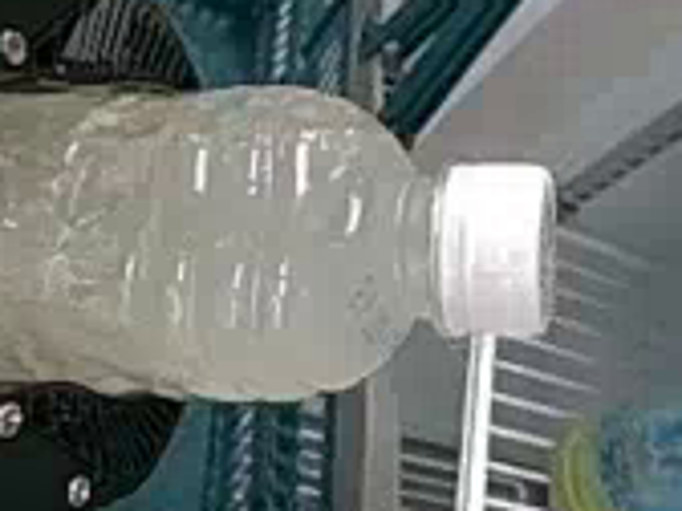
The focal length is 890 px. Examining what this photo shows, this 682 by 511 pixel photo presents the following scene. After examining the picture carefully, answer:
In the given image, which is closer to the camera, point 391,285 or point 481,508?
point 391,285

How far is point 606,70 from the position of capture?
1.218 feet

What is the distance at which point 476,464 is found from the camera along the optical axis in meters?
0.400

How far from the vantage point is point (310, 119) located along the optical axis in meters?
0.150

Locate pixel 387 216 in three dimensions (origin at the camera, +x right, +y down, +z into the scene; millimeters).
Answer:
(8, -6, 148)

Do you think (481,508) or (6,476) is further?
(481,508)

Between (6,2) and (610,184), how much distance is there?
1.181ft

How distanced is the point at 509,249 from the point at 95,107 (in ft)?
0.243

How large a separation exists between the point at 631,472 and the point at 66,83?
301mm

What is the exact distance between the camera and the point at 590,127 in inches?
16.06

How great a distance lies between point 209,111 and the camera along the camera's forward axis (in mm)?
153

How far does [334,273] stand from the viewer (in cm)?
14.6

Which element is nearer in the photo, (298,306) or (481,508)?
(298,306)

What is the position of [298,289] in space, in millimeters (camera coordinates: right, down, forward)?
(-6, 5, 146)

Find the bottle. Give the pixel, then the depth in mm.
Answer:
[265,241], 145 mm

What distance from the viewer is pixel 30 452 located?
14.9cm

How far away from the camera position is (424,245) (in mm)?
149

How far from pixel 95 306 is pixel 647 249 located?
0.414 metres
